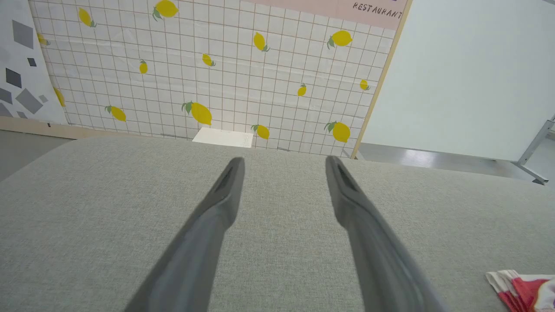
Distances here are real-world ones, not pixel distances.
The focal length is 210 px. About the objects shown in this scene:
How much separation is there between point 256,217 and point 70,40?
3.116 ft

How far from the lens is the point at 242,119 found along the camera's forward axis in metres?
0.87

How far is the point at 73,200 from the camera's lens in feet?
0.76

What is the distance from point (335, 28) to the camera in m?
0.71

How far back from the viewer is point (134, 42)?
713 mm

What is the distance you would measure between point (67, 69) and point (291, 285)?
105.7cm

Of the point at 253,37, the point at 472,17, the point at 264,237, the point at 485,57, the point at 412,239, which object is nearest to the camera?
the point at 264,237

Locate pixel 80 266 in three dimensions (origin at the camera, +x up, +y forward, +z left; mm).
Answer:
(-103, 172, 167)

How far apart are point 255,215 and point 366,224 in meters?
0.19

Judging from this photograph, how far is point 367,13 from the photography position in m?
0.69

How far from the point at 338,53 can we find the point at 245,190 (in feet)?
2.20

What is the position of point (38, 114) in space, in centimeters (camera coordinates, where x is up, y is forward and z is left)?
(13.9, 84.5, 100.4)

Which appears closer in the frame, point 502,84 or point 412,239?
point 412,239

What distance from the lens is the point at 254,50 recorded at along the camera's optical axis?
739 mm

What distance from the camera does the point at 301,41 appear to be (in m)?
0.73

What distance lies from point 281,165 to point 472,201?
1.053 feet

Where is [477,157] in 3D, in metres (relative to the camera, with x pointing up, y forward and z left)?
(-0.058, 1.218, -1.205)

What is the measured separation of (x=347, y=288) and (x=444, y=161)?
1.39 metres

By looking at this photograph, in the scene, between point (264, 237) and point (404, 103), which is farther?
point (404, 103)

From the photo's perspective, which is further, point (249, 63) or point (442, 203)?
point (249, 63)

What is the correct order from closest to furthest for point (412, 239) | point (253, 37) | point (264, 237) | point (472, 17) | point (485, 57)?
point (264, 237)
point (412, 239)
point (253, 37)
point (472, 17)
point (485, 57)

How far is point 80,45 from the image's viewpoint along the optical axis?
71.1cm

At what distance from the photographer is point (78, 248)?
18.5cm
